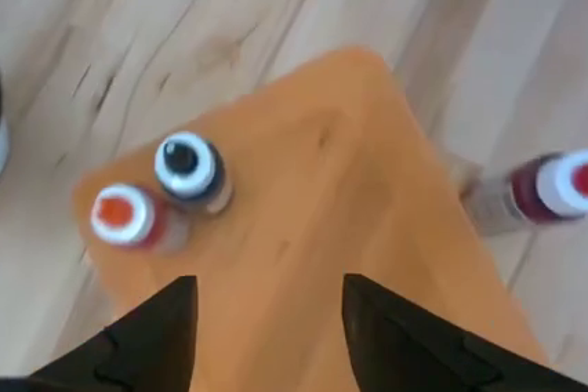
Query: To slide the red-topped bottle near x=565, y=187 away from the cap near x=123, y=210, which way should I push it, right or left, from the camera's view?
Result: right
Query: If I crop a thin strip at a time from the right side, which of the cap near x=123, y=210 or the red-topped bottle near x=565, y=187 stays in the picture longer?
Result: the cap
